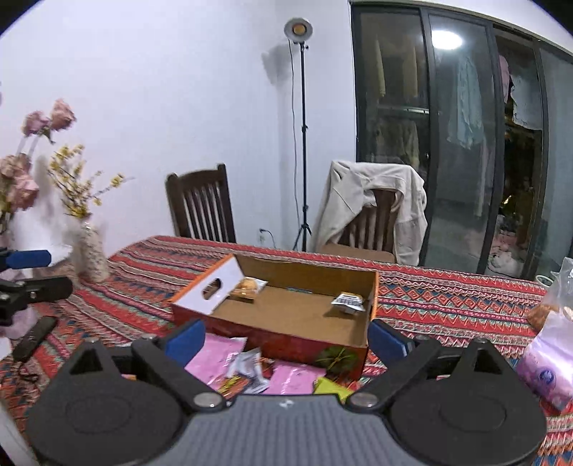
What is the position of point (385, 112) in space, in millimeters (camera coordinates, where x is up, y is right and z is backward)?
(1126, 747, -1722)

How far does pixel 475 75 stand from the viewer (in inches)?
55.09

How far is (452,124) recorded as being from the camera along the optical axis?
174.4cm

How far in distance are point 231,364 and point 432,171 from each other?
194.5cm

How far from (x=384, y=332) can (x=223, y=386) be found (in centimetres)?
26.6

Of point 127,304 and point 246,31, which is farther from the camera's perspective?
point 246,31

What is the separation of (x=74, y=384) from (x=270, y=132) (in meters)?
1.965

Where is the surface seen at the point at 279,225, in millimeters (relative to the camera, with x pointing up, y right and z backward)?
(271, -69, -2132)

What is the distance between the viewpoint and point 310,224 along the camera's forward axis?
77.45 inches

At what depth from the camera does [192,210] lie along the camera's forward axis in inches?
43.32

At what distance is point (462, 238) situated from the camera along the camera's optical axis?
6.404 feet

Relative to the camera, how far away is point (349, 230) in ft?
4.436

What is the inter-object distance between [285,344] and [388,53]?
218.2cm

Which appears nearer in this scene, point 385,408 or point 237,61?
point 385,408

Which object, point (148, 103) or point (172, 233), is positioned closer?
point (148, 103)

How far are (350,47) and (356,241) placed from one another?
57.92 inches

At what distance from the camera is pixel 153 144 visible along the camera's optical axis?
34.03 inches

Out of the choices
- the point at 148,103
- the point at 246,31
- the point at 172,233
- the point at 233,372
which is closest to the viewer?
the point at 233,372

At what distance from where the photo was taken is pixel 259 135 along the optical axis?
1.627m

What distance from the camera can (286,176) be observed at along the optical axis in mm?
2015

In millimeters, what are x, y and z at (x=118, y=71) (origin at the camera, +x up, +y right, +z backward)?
(649, -585, -602)

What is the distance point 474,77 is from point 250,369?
257.6 cm

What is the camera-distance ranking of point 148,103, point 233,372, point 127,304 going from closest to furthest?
point 233,372 < point 127,304 < point 148,103
